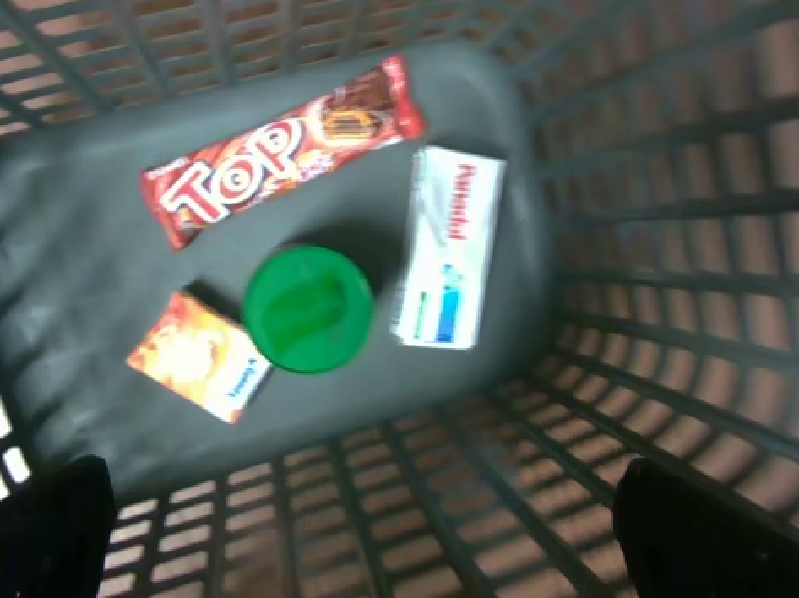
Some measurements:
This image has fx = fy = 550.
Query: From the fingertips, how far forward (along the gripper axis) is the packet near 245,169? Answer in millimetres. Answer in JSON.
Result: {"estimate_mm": 259}
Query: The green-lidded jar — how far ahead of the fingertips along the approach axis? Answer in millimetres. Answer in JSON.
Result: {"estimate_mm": 179}
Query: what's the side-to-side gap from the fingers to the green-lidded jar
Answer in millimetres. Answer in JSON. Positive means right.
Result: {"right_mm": -26}
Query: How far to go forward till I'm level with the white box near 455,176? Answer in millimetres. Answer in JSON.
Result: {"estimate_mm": 273}
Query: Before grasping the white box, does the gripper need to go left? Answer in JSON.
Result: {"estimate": false}
